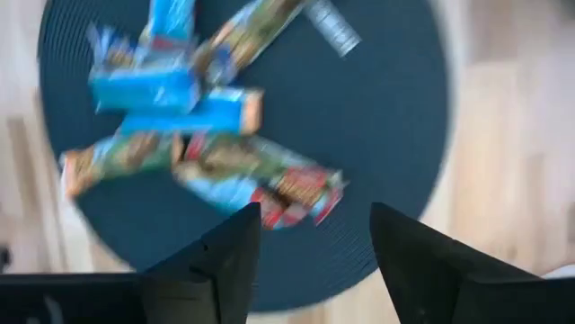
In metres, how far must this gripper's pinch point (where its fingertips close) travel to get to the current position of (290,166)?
0.122

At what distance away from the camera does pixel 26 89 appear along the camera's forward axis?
11.78 inches

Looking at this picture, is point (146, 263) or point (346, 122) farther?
point (146, 263)

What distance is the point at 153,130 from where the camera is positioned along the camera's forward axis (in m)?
0.242

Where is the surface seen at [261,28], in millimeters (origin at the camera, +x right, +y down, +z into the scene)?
(-19, -99, 213)

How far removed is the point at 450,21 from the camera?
0.201m

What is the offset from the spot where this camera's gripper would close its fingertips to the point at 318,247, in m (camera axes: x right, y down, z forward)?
(0.016, 0.052, 0.141)

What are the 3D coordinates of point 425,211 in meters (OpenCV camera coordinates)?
(0.107, 0.037, 0.226)

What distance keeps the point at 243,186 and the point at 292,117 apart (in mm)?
68

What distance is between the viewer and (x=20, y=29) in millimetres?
288

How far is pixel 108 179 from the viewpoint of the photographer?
0.290 m

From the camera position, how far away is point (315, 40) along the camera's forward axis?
223mm

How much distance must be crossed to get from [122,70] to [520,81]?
11.44 inches

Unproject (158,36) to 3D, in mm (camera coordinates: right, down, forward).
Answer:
(-101, -99, 224)

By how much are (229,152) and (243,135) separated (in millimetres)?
18

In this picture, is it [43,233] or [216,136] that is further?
[43,233]

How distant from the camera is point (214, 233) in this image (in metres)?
0.079

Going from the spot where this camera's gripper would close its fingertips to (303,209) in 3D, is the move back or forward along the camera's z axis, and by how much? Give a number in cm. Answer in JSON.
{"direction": "forward", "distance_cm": 11.9}

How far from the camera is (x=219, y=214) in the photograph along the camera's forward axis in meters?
0.268

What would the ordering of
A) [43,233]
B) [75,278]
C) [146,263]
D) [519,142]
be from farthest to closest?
1. [43,233]
2. [146,263]
3. [519,142]
4. [75,278]

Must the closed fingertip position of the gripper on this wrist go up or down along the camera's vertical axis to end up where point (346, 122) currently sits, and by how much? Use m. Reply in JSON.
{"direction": "up", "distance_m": 0.051}

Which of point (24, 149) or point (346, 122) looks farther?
point (24, 149)

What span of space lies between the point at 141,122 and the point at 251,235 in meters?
0.199

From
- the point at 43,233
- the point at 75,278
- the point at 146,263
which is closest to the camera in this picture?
the point at 75,278

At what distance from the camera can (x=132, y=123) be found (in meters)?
0.246

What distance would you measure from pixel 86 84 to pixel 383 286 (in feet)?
1.088

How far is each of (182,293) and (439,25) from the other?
0.231 metres
